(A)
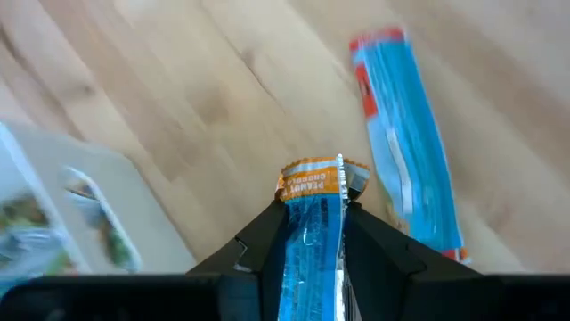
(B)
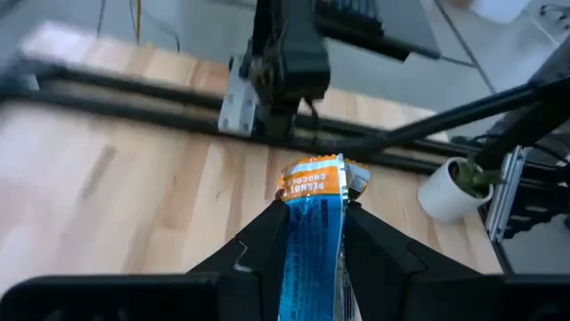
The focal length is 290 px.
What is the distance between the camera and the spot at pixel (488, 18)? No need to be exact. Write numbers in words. three hundred forty-six centimetres
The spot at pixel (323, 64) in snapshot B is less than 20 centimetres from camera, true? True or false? false
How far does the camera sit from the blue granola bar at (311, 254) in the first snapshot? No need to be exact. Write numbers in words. ten centimetres
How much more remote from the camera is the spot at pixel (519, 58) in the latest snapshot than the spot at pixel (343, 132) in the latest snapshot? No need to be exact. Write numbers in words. two hundred fifty-six centimetres
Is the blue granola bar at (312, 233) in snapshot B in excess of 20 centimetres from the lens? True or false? false
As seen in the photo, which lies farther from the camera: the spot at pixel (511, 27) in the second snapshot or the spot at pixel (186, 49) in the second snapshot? the spot at pixel (511, 27) in the second snapshot
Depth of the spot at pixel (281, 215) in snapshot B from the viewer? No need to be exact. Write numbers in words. nine centimetres
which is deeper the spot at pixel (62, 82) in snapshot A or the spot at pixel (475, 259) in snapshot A the spot at pixel (62, 82) in snapshot A
